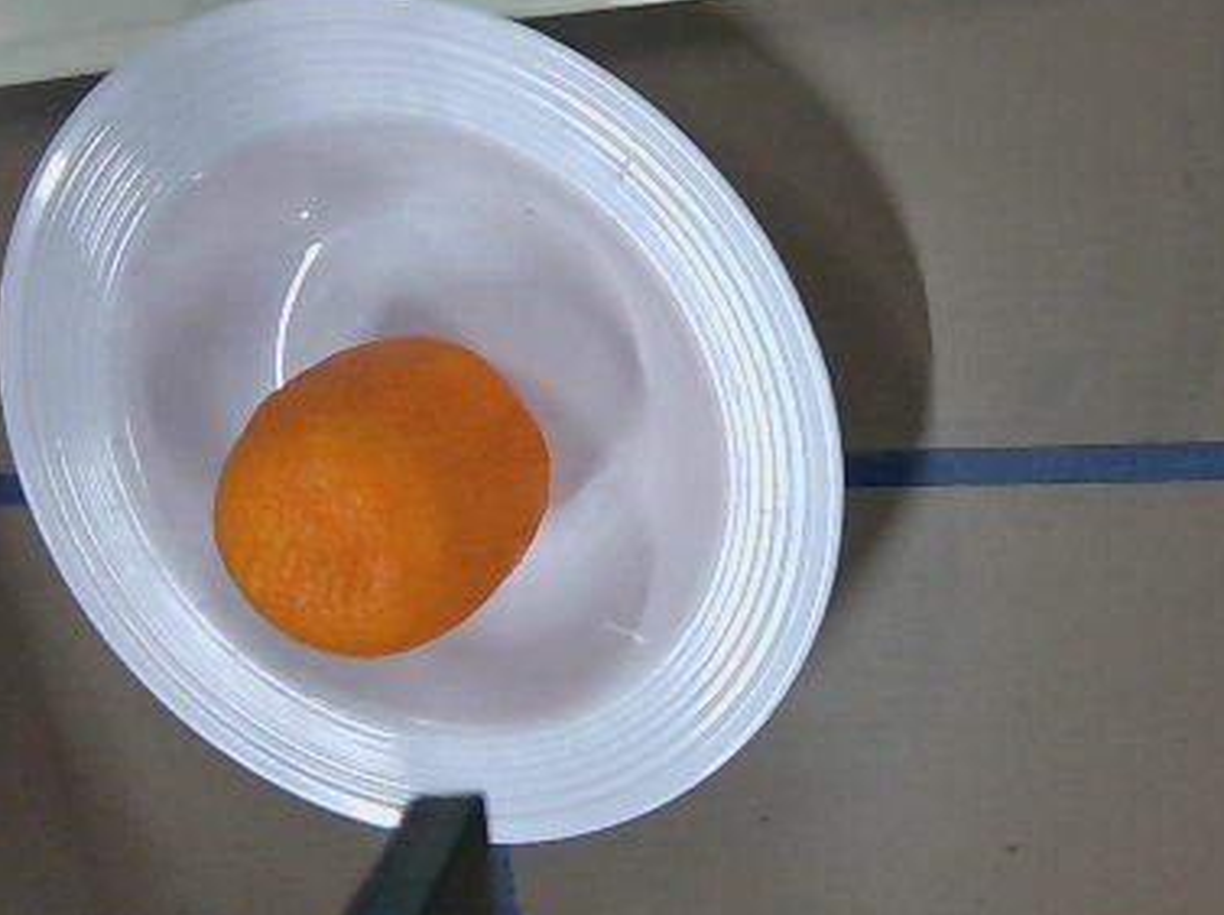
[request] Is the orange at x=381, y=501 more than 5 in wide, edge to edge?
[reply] No.
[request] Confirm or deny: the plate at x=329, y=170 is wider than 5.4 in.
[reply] Yes.
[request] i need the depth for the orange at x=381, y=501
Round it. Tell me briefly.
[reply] From the lens, the orange at x=381, y=501 is about 13 in away.
